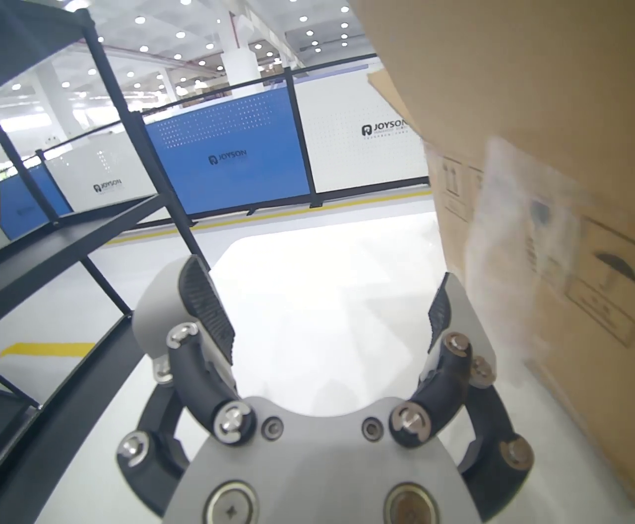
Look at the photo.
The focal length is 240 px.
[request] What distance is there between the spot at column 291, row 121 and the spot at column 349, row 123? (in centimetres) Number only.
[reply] 49.2
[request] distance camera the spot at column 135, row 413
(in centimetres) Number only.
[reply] 20.9
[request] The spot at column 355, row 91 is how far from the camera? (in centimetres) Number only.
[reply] 187.7
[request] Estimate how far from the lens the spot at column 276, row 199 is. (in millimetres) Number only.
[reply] 2411
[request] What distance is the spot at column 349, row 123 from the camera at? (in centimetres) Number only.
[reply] 200.6
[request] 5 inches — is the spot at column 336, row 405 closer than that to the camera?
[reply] no
